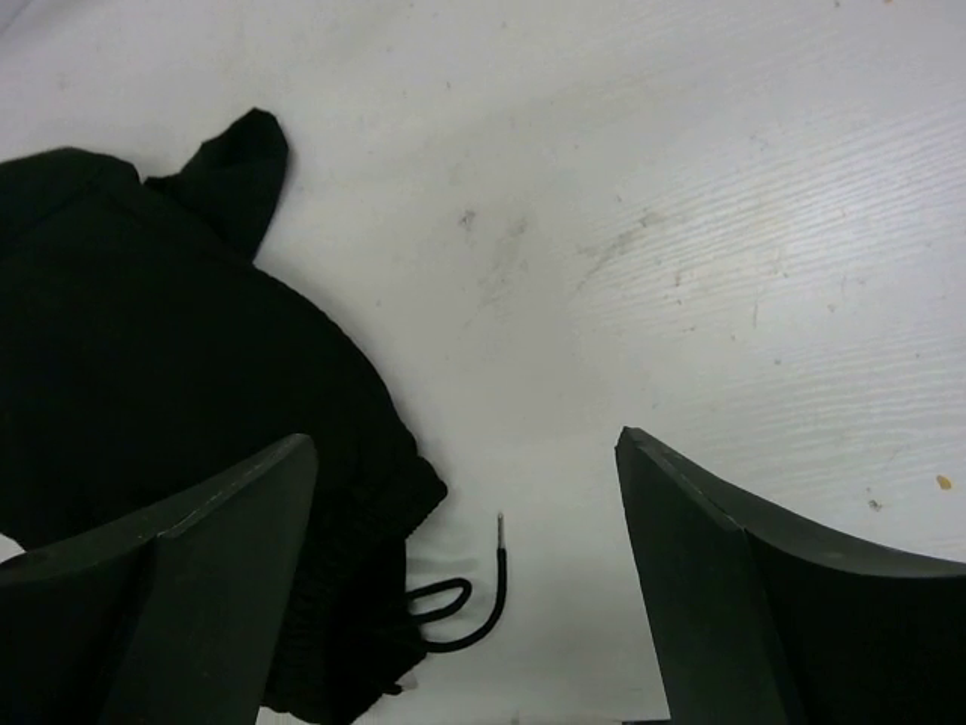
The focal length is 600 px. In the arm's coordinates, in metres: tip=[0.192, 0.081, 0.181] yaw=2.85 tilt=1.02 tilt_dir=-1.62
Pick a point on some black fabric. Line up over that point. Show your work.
Black fabric: at (159, 358)
Going straight down, the gripper lands at: (592, 433)
Error right in the picture ~ -0.272 m
Error up in the picture ~ 0.050 m
Picture right, in the arm's axes = (cos(yaw), sin(yaw)) = (cos(2.85), sin(2.85)) = (-0.958, 0.287)
Picture up, in the arm's axes = (-sin(yaw), cos(yaw)) = (-0.287, -0.958)
Move = error right * picture right + error up * picture up = -0.272 * (-0.958, 0.287) + 0.050 * (-0.287, -0.958) = (0.246, -0.126) m
Goal = tip + move = (0.192, 0.081) + (0.246, -0.126) = (0.438, -0.045) m
Distance to move = sqrt(0.246**2 + (-0.126)**2) = 0.276 m
Already lined up (within 0.02 m)? 0.276 >= 0.02, so no
